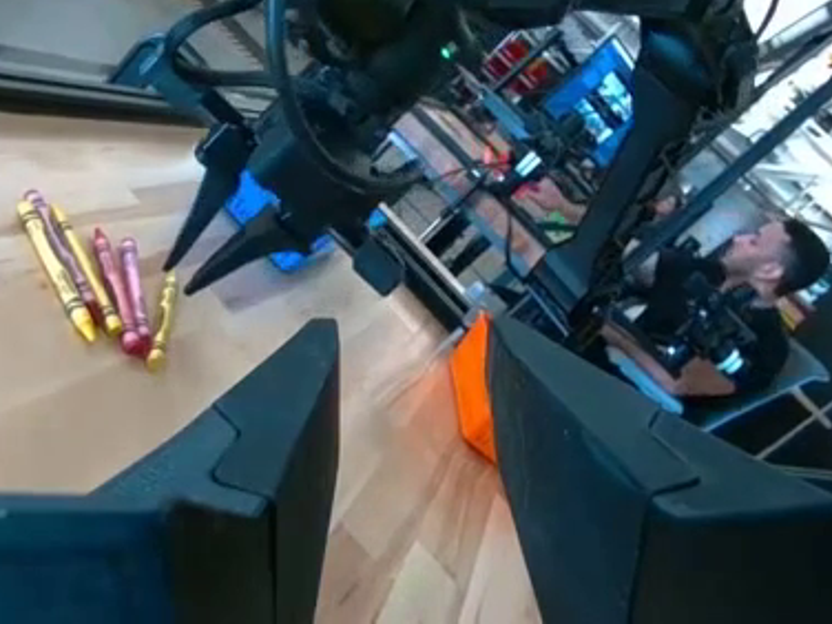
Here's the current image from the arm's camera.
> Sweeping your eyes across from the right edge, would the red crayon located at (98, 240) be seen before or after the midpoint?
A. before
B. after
B. after
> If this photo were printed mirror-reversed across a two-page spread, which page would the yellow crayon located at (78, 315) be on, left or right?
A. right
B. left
A. right
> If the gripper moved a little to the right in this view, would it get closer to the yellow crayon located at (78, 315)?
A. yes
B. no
B. no
